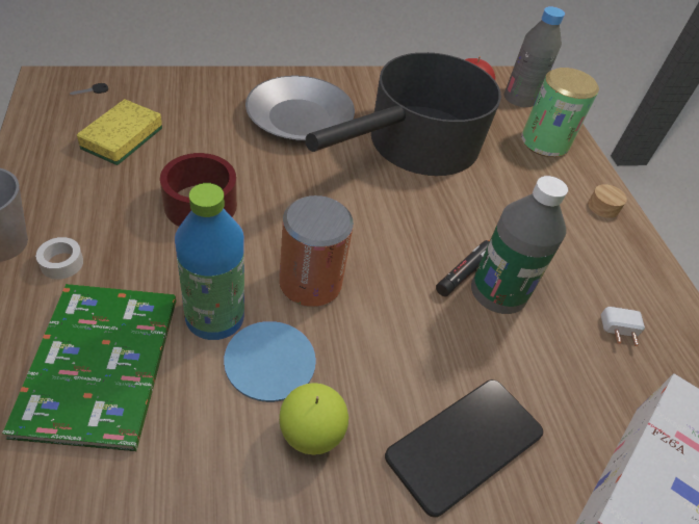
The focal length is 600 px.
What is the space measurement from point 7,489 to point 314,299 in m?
0.34

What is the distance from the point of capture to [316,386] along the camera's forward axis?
56.0cm

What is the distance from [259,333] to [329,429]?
0.16 meters

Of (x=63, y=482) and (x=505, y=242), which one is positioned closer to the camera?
(x=63, y=482)

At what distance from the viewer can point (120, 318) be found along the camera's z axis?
2.064 feet

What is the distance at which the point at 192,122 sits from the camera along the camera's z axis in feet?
2.89

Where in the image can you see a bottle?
(211, 265)

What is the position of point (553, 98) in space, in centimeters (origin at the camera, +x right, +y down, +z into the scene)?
(28.3, -22.8, 86.1)

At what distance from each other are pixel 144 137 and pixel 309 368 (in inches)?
16.78

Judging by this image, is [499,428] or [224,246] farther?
[499,428]

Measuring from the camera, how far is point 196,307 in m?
0.60

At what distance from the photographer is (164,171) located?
28.95 inches

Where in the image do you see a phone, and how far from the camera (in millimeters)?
(462, 447), 591 millimeters

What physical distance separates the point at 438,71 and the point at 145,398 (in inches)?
25.19

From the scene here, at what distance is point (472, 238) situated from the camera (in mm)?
794

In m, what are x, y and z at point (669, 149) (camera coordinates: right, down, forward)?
(1.125, -0.398, 2.210)

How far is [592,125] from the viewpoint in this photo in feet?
7.39

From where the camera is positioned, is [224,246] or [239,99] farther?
[239,99]

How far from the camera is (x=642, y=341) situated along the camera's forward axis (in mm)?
717

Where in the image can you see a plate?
(298, 106)
